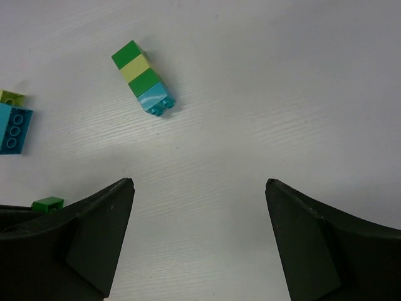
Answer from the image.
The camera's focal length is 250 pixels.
**from the fingertips, is the teal brick near (13, 129) under 70 centimetres away**
yes

